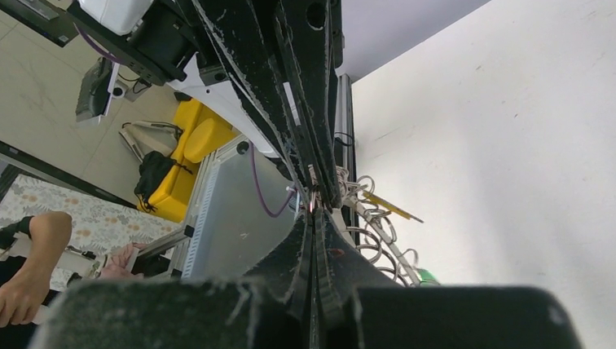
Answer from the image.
How far does pixel <178, 106> lie from the point of view of this shot?
(A) 182.0 cm (B) 314.9 cm
-> (B) 314.9 cm
Pixel <288, 286> is how far from the camera?
(A) 13.7 cm (B) 7.1 cm (C) 26.5 cm
-> (B) 7.1 cm
Roughly how far is pixel <498, 92> from pixel <288, 286> in the actual scene?
(A) 95.3 cm (B) 57.0 cm
-> (B) 57.0 cm
Give the 3D distance separating pixel <408, 346> and pixel <178, 106>.
(A) 1512.8 cm (B) 715.7 cm (C) 338.6 cm (D) 3197.6 cm
-> (C) 338.6 cm
Could you check if pixel <498, 92> is closer to the camera than 40 cm?
(A) Yes (B) No
-> (B) No
Nearer to camera: pixel <408, 346>, or pixel <495, 284>?
(A) pixel <408, 346> (B) pixel <495, 284>
-> (A) pixel <408, 346>
Between pixel <81, 107> and pixel <495, 284>, how far is it?
(A) 26.3 cm (B) 173.3 cm (C) 92.4 cm (D) 49.3 cm
-> (C) 92.4 cm
